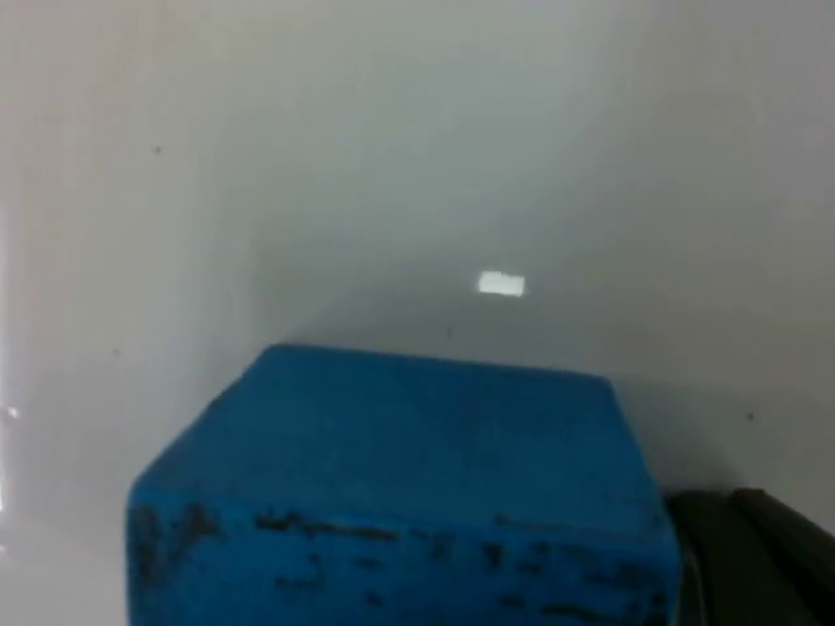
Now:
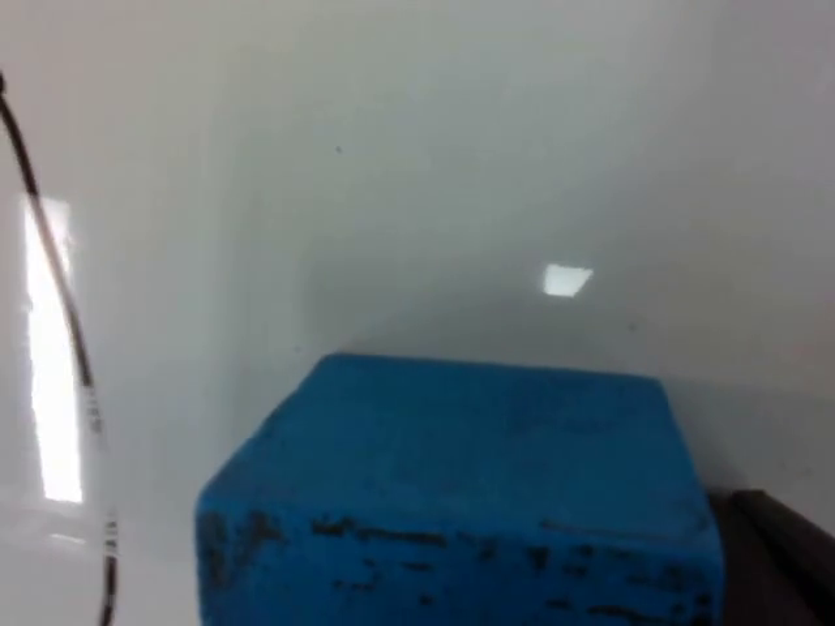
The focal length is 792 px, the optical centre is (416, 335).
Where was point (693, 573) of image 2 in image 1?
on the gripper
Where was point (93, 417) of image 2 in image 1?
out of view
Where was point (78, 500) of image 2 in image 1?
out of view
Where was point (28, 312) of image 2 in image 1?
out of view
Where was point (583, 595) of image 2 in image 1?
moved
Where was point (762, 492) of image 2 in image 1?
on the gripper
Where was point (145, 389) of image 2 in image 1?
out of view
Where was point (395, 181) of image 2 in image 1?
[210, 176]
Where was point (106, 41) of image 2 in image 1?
out of view
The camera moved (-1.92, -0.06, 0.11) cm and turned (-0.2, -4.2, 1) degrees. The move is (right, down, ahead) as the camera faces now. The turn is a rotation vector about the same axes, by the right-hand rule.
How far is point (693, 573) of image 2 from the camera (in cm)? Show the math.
Match in image 1: it moves with the camera, so can't triangulate
Depth by eye ≈ 7.5 cm
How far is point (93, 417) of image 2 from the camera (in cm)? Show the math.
Match in image 1: out of view, so can't triangulate
Depth by eye ≈ 13.9 cm
